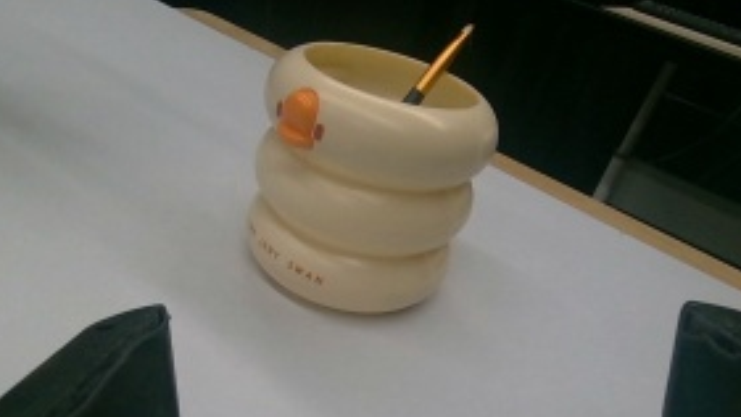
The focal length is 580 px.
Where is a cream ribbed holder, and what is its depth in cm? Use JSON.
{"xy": [370, 159], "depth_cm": 21.8}
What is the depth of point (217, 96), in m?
0.450
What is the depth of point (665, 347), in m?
0.320
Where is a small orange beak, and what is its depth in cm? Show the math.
Pixel: (299, 128)
Endpoints: (300, 91), (300, 146)
Size in the image = 146 - 91 = 55 px
Actual size ≈ 2.0 cm
Depth = focal length · actual size / size in the image = 580 · 2.0 / 55 = 21.1 cm
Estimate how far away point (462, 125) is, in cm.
22.4
